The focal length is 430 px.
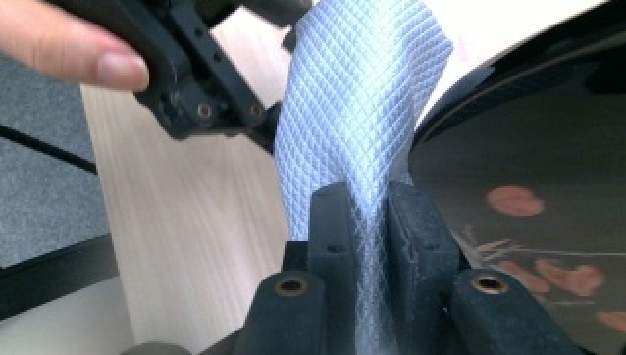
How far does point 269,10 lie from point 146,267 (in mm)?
162

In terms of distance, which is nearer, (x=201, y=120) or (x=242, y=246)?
(x=201, y=120)

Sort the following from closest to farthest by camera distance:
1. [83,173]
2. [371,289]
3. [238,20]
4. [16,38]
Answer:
[371,289] → [16,38] → [238,20] → [83,173]

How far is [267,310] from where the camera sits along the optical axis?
0.205ft

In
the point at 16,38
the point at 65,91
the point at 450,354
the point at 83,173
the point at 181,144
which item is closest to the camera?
the point at 450,354

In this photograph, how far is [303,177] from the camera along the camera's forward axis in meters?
0.096

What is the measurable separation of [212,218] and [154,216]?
38 mm

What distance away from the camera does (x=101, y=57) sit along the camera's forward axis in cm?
13.8

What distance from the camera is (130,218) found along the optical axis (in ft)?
0.876

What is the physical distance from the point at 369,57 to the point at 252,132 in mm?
85

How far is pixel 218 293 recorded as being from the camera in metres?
0.243

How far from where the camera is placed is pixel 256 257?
0.813ft

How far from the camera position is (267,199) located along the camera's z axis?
0.260 meters

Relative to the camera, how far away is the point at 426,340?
75 mm

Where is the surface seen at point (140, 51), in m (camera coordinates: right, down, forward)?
(-0.057, -0.042, 0.145)

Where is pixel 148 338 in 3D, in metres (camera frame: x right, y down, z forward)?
(-0.092, 0.090, 0.239)

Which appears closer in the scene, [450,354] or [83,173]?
[450,354]

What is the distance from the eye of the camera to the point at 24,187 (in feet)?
3.400

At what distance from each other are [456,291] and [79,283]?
1.431 feet

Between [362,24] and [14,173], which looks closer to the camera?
[362,24]

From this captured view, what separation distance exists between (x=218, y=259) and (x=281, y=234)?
40 mm

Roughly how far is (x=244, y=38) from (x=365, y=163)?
24.0 cm

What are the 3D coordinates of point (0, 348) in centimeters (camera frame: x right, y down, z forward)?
(-24.3, 13.3, 33.5)
